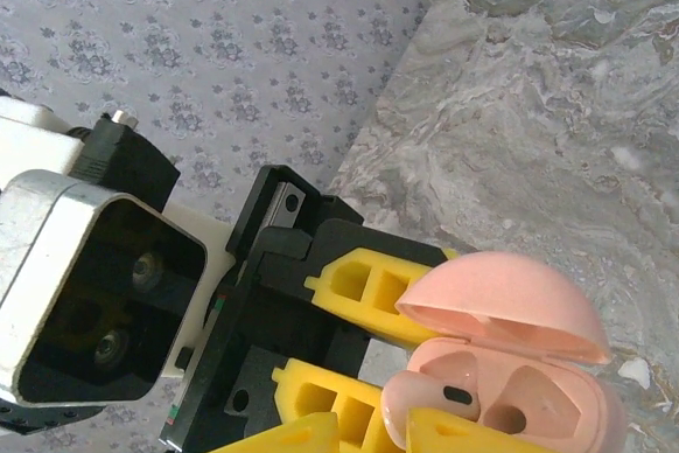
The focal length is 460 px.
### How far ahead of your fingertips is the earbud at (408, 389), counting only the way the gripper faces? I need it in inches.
About 0.3in.

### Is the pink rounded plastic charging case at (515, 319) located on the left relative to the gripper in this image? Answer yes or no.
No.

